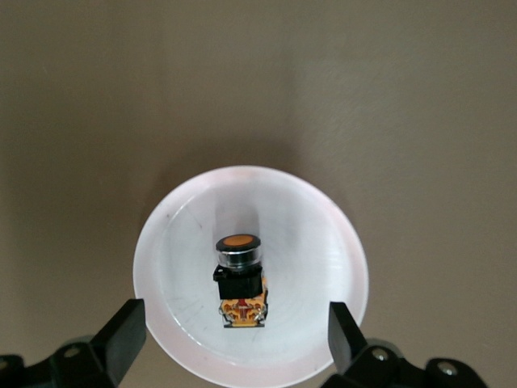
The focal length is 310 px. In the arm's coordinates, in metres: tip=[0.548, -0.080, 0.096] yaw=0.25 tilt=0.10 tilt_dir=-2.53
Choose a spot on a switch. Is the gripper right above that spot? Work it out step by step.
Switch: pixel (240, 280)
Where the gripper would land: (253, 262)
Offset right in the image ≈ -0.011 m
Offset up in the image ≈ -0.014 m
Image right, in the arm's axes = (cos(yaw), sin(yaw)) = (cos(0.25), sin(0.25)) = (0.969, 0.247)
Image up, in the arm's axes = (-sin(yaw), cos(yaw)) = (-0.247, 0.969)
Move = offset right × image right + offset up × image up = -0.011 × (0.969, 0.247) + (-0.014) × (-0.247, 0.969) = (-0.007, -0.016) m
Goal = tip + move = (0.548, -0.080) + (-0.007, -0.016) = (0.541, -0.096) m
Distance to move = √((-0.007)² + (-0.016)²) = 0.017 m
Lined up (within 0.02 m)? 0.017 < 0.02, so yes
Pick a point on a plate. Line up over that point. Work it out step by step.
Plate: pixel (324, 234)
Where the gripper would land: (253, 262)
Offset right in the image ≈ 0.052 m
Offset up in the image ≈ 0.016 m
Image right, in the arm's axes = (cos(yaw), sin(yaw)) = (cos(0.25), sin(0.25)) = (0.969, 0.247)
Image up, in the arm's axes = (-sin(yaw), cos(yaw)) = (-0.247, 0.969)
Move = offset right × image right + offset up × image up = 0.052 × (0.969, 0.247) + 0.016 × (-0.247, 0.969) = (0.046, 0.028) m
Goal = tip + move = (0.548, -0.080) + (0.046, 0.028) = (0.594, -0.052) m
Distance to move = √(0.046² + 0.028²) = 0.054 m
Lined up before the move (within 0.02 m)? 0.054 ≥ 0.02, so no
